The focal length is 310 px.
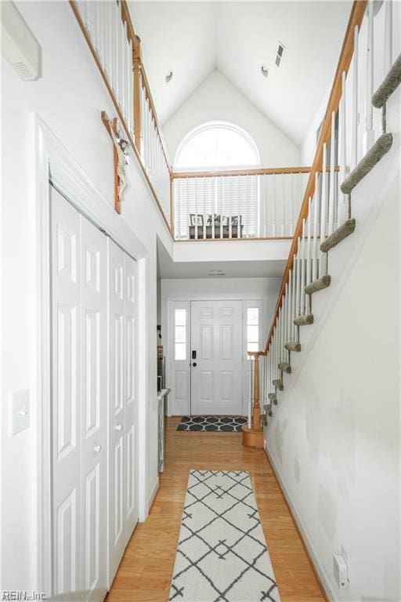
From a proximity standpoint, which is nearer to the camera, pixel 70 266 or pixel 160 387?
pixel 70 266

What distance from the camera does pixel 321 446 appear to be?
1.79 meters

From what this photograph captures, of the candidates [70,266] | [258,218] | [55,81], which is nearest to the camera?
[55,81]

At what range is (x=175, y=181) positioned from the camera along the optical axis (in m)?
3.96

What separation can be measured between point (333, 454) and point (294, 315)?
3.59ft

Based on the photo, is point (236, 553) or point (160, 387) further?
point (160, 387)

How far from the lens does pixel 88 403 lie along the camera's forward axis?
1.44 meters

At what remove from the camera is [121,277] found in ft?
6.25

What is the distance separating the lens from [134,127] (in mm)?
2121

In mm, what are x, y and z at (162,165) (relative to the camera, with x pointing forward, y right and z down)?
(3303, -406, -1445)

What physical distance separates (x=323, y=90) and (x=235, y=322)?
338cm

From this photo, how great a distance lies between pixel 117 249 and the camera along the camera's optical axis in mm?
1853

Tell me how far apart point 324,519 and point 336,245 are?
4.91ft

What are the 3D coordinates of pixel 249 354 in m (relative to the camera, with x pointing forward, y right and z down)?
(3.73, 0.59, 0.65)

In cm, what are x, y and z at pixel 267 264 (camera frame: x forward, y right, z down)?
(404, 88, -48)

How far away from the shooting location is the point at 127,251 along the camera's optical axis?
2.02 meters

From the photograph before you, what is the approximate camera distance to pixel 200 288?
17.0 feet

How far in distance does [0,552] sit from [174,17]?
4970 mm

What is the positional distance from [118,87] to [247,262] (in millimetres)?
2445

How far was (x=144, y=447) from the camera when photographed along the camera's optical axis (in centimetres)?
231

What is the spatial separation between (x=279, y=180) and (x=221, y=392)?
3.56 meters

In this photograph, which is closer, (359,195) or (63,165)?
(63,165)

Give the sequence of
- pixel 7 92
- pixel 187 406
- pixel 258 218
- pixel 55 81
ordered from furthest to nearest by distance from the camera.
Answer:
1. pixel 187 406
2. pixel 258 218
3. pixel 55 81
4. pixel 7 92
